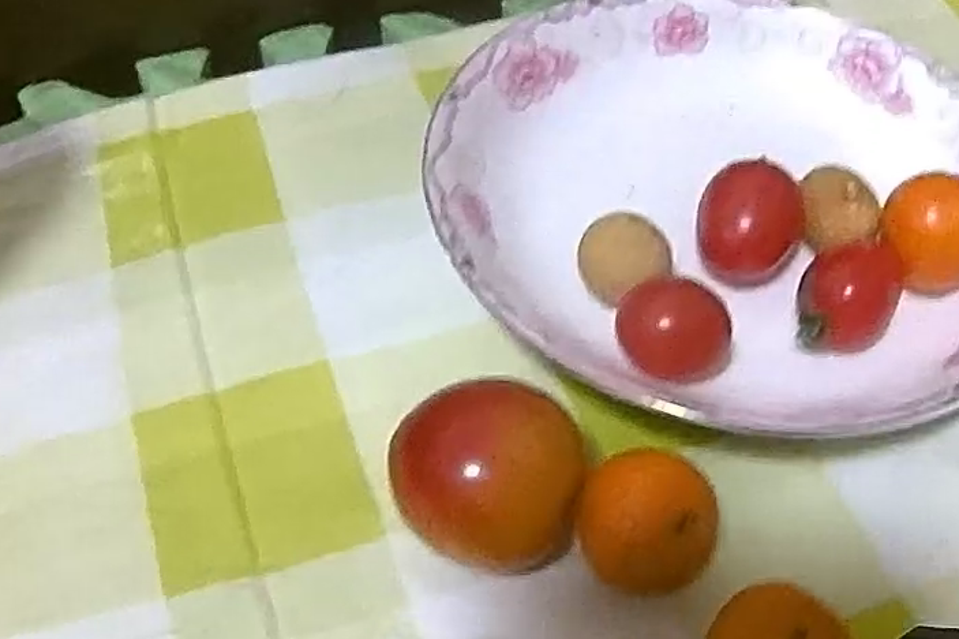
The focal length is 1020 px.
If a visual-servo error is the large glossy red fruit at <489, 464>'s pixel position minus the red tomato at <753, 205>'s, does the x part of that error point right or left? left
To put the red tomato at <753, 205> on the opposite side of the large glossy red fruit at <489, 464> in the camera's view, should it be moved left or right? left
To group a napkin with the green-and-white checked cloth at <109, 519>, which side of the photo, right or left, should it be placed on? left
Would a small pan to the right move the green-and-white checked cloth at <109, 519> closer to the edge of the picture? yes
